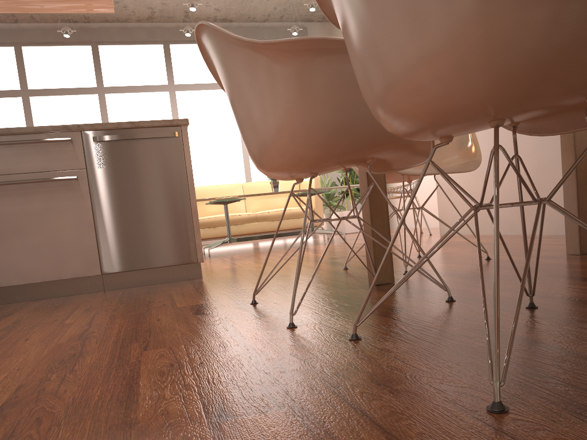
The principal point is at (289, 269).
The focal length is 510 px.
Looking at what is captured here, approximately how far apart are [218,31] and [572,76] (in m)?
0.94

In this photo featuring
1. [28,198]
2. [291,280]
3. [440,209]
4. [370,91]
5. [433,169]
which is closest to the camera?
[370,91]

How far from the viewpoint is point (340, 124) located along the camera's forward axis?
1346mm

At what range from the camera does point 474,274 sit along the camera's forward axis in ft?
6.33

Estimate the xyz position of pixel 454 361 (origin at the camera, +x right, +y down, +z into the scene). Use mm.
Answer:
(297, 166, 911)

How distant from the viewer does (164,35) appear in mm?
7559

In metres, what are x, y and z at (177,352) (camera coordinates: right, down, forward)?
(-0.27, 0.20, 1.20)

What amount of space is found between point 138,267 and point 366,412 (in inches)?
90.2

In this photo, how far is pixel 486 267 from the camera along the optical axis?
2098 mm

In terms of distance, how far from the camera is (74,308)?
7.17 ft

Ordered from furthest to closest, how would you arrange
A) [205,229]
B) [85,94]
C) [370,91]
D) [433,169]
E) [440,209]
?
[85,94]
[205,229]
[440,209]
[433,169]
[370,91]

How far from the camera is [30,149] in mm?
2620

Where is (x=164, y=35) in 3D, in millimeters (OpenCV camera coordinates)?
(-1864, -3495, 7556)

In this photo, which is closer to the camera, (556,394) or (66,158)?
(556,394)

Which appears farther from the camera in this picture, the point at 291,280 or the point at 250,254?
the point at 250,254

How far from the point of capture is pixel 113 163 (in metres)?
2.73

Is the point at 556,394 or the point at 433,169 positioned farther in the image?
the point at 433,169

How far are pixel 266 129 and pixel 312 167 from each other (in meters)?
0.16

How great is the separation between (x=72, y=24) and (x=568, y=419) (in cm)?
835

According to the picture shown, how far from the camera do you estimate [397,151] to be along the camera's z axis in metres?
1.48

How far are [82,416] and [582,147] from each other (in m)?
2.17

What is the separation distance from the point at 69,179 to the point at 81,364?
1.74 m

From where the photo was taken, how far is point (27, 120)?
718cm
